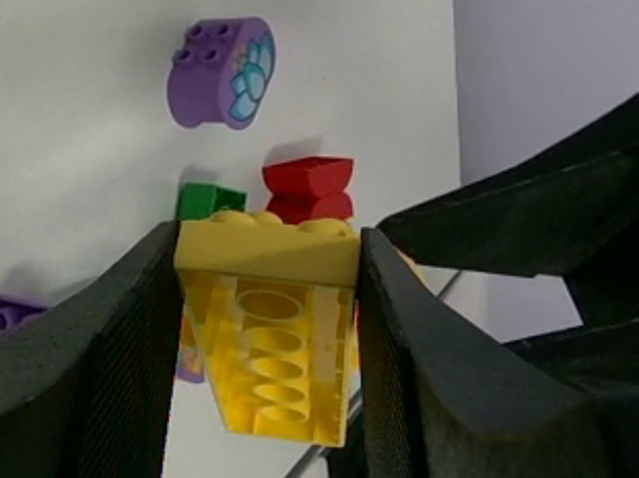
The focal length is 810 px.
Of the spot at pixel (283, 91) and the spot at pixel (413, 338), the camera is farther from the spot at pixel (283, 91).
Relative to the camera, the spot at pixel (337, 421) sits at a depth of 7.5 inches.
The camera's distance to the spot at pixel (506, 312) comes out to 36.2 inches.
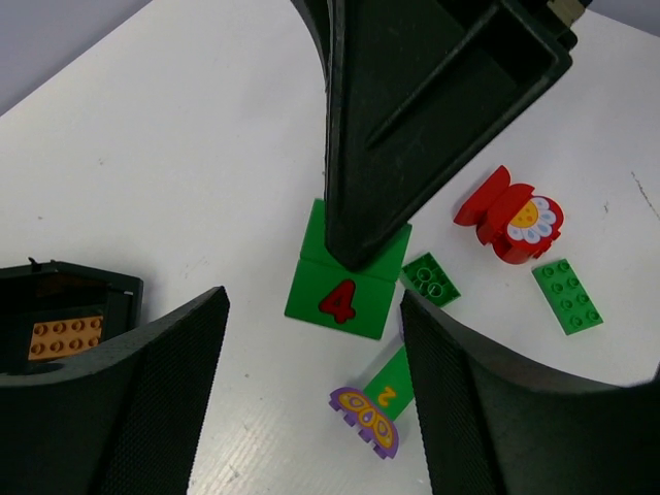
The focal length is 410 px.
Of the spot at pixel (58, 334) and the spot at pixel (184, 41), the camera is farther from the spot at pixel (184, 41).
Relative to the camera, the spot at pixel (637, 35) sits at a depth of 19.4 inches.
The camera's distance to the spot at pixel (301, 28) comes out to 19.9 inches.
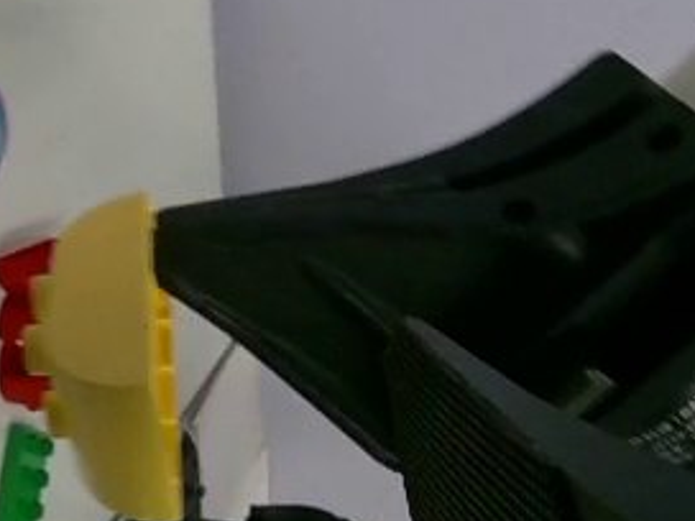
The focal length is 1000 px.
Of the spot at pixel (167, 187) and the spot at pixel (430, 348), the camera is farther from the spot at pixel (167, 187).
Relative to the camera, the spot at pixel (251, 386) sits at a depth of 36.0 inches.
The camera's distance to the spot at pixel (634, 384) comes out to 8.9 inches.
